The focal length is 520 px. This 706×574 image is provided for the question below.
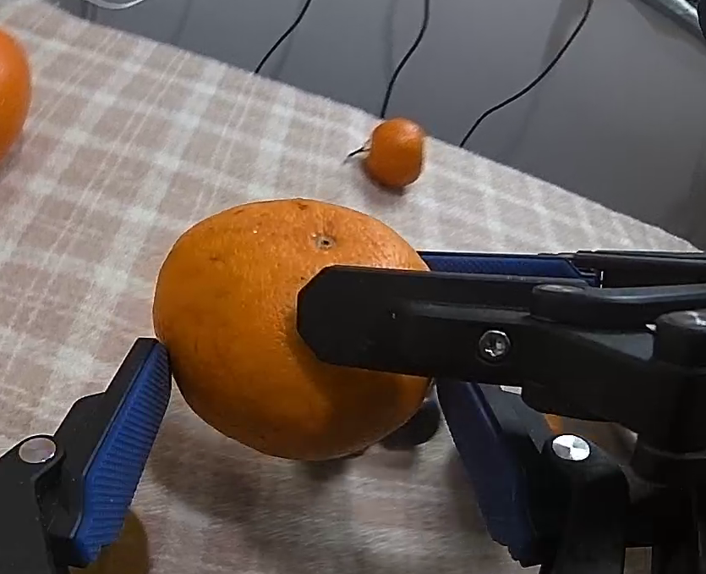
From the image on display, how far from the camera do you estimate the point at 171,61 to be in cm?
28.6

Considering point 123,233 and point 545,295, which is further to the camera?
point 123,233

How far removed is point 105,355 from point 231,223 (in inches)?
3.18

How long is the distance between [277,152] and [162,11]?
0.30m

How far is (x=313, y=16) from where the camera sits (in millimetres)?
458

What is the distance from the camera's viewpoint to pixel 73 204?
195mm

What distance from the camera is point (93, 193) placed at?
203 millimetres

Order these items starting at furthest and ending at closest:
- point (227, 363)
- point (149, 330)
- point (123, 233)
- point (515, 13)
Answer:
1. point (515, 13)
2. point (123, 233)
3. point (149, 330)
4. point (227, 363)

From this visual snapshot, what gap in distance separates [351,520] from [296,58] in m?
0.46

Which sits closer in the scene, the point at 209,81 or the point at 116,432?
the point at 116,432

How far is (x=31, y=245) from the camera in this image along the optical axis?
6.85 inches

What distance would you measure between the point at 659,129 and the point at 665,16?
0.15 meters

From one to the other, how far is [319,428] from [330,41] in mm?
462

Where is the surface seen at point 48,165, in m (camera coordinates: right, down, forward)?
(-0.137, -0.051, 0.200)

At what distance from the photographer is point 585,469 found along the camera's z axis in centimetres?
7.5

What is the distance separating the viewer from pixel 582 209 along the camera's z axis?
1.276 ft

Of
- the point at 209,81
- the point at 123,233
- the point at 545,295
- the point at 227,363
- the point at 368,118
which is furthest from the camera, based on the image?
the point at 368,118

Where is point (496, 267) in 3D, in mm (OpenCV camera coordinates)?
(39, -4, 138)

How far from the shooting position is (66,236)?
18.4 centimetres

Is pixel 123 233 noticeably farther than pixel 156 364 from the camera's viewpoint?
Yes

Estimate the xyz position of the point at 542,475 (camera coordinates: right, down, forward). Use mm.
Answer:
(31, 32, 78)

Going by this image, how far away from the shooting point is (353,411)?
10.8 centimetres

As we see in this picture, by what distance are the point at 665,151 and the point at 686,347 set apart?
26.44 inches
